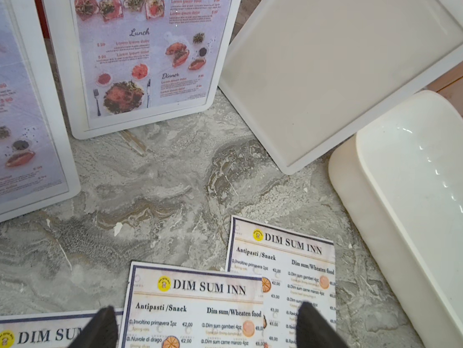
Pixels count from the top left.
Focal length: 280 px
- To center the gripper on the SPECIAL MENU sheet near 192,331, go left or right?
- left
- In the wrist camera's image, what's the vertical gap between the SPECIAL MENU sheet near 192,331 and the gripper's pointing direction? Round it.
- 7 in down
- Along the approach direction, how far is the SPECIAL MENU sheet near 192,331 past the fingertips? Round it.
- roughly 4 in
